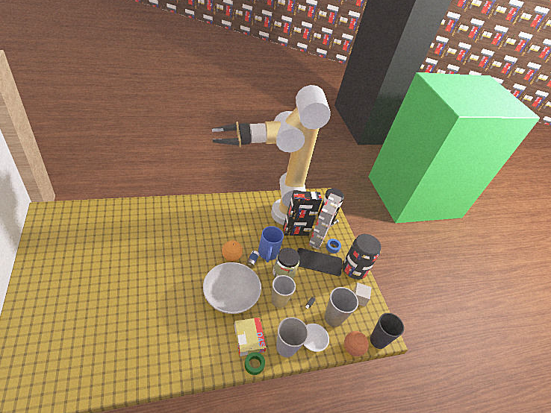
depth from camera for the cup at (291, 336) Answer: 1.05 m.
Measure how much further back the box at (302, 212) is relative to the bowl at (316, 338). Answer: 0.17 m.
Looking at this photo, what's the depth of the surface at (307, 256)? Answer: 1.26 m.
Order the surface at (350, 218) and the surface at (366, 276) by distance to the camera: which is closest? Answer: The surface at (366, 276).
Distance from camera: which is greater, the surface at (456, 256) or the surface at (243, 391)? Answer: The surface at (456, 256).
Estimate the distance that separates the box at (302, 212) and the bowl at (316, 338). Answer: 0.39 m.
